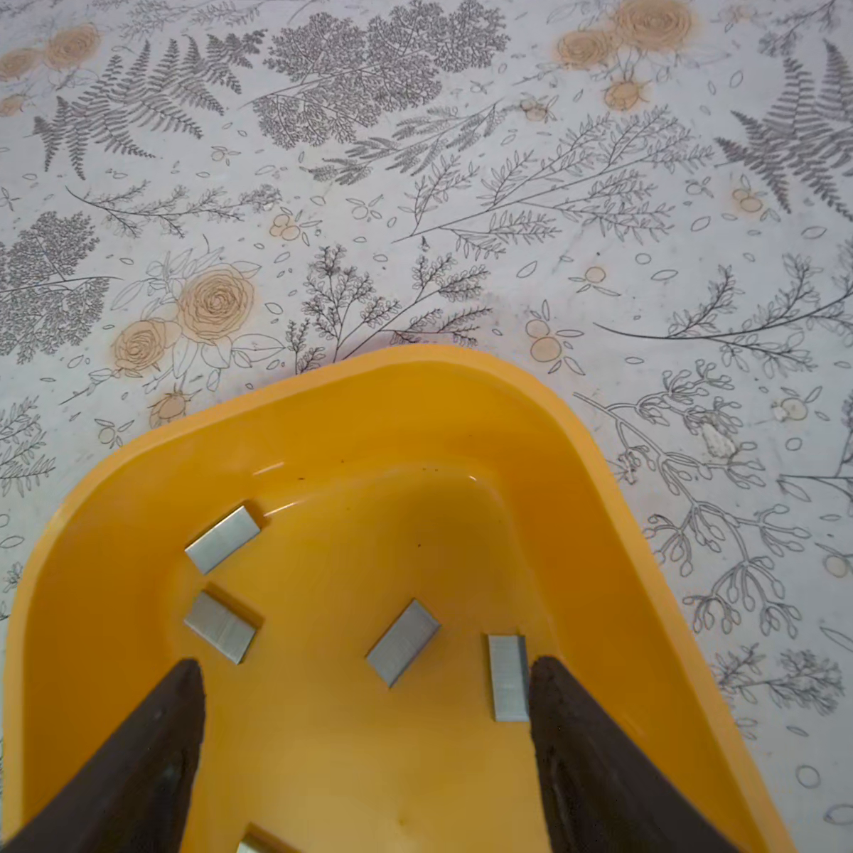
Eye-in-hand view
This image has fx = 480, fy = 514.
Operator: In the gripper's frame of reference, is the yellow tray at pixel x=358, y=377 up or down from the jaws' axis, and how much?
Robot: 1.2 in up.
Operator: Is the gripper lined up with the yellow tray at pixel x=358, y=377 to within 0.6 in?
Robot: No.
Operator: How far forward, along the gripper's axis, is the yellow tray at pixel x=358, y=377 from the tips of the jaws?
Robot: Roughly 2.8 in.
